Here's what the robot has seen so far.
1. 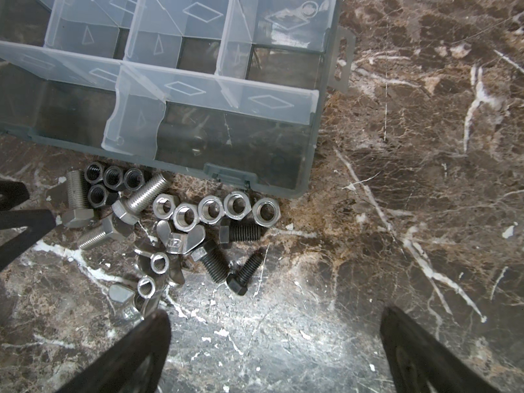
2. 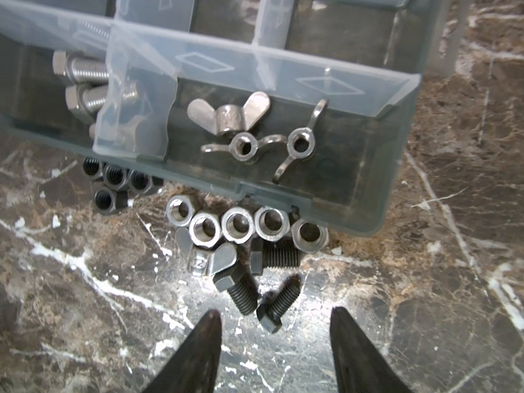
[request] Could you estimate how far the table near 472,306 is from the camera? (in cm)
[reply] 13.3
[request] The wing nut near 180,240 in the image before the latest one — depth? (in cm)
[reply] 19.7
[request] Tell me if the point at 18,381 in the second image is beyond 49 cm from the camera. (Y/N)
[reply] N
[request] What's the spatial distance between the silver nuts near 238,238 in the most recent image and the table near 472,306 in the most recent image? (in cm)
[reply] 15.8
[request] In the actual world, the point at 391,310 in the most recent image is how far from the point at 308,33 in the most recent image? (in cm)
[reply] 18.5
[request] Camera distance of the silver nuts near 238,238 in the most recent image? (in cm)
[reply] 15.5
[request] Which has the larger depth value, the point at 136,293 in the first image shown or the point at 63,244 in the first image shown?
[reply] point at 63,244 in the first image shown
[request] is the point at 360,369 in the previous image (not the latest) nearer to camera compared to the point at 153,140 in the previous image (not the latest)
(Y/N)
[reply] Y
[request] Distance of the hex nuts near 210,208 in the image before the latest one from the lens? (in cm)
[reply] 21.1
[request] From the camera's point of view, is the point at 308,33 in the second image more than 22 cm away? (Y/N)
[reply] N
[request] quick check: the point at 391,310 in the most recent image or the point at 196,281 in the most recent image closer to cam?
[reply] point at 391,310 in the most recent image
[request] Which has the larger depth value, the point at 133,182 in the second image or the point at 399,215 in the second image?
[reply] point at 133,182 in the second image
